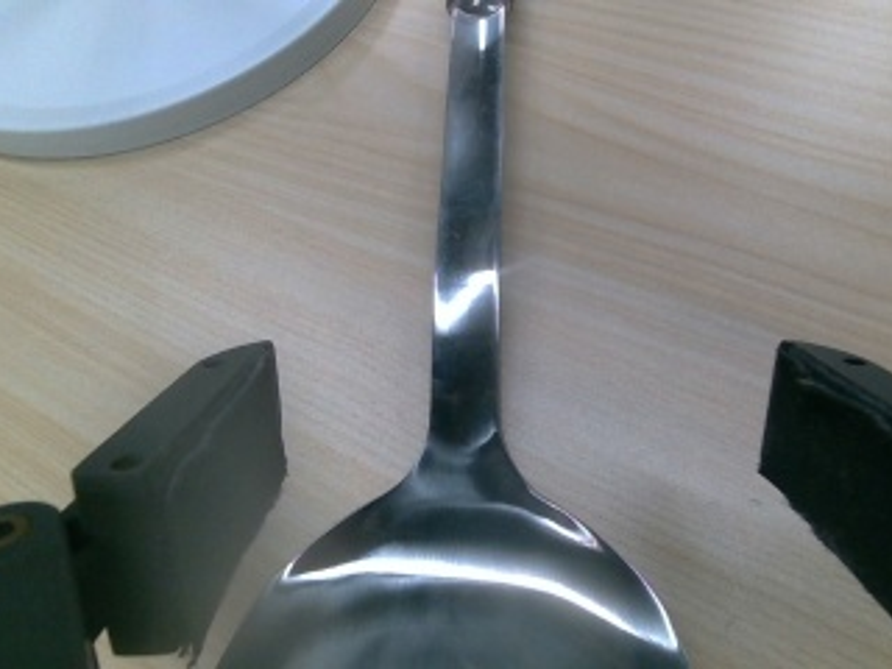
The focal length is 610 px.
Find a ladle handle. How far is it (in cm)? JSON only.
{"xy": [466, 355], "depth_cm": 15.2}
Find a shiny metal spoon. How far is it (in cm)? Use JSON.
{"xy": [458, 578], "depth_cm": 10.6}
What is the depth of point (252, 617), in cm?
11.0
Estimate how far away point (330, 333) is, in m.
0.16
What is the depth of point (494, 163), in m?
0.18
